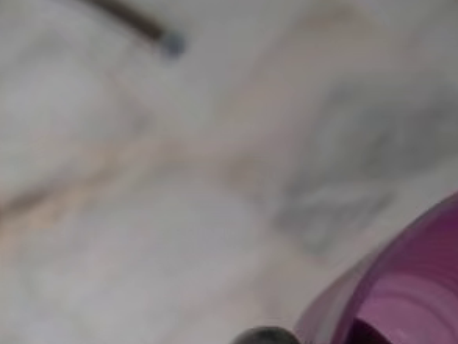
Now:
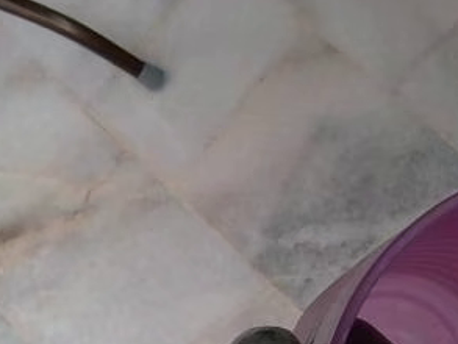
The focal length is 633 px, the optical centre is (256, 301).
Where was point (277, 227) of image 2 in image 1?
[296, 187]
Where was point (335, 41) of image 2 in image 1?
[352, 3]
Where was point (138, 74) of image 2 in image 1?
[157, 40]
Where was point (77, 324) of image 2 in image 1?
[100, 286]
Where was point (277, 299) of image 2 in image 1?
[297, 256]
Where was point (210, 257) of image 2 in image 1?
[230, 217]
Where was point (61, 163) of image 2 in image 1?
[83, 130]
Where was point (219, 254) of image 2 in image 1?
[239, 214]
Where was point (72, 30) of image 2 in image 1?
out of view
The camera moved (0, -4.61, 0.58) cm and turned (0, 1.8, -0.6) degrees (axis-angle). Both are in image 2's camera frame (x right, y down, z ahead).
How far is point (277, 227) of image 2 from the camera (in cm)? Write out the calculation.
Match in image 1: (296, 187)
Lens distortion: small
With the camera's turn undone = (296, 187) rotated by (0, -1.8, 0.6) degrees = (277, 187)
Shift in y = 187 - 227 = -40 px
Pixels from centre = 187 - 301 = -114 px
Depth = (focal length * move down - pixels from centre * move ahead) / shift = (633 * (-4.61) - (-114) * 0.58) / (-40) = (-2918.13 - (-66.12)) / (-40) = -2852.01 / (-40) = 71.3 cm
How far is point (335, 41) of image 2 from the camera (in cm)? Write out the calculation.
Match in image 1: (352, 3)
Lens distortion: small
With the camera's turn undone = (352, 3) rotated by (0, -1.8, 0.6) degrees = (335, 5)
Shift in y = 5 - 41 = -36 px
Pixels from centre = 5 - 301 = -296 px
Depth = (focal length * move down - pixels from centre * move ahead) / shift = (633 * (-4.61) - (-296) * 0.58) / (-36) = (-2918.13 - (-171.68)) / (-36) = -2746.45 / (-36) = 76.3 cm
